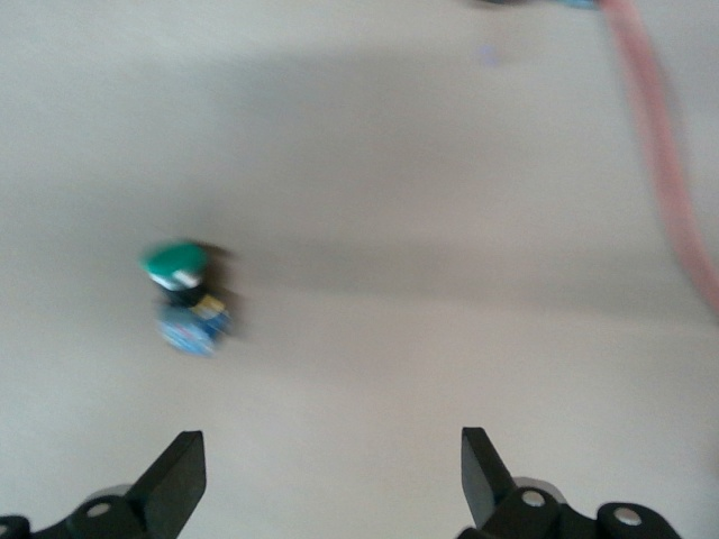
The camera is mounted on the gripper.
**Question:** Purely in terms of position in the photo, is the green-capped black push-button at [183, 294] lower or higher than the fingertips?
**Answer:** higher

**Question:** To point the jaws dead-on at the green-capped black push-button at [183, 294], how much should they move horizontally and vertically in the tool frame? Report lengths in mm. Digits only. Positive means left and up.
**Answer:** [112, 37]

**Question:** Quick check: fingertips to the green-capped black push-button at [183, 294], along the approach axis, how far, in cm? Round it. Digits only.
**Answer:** 14

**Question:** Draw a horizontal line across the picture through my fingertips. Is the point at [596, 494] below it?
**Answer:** yes

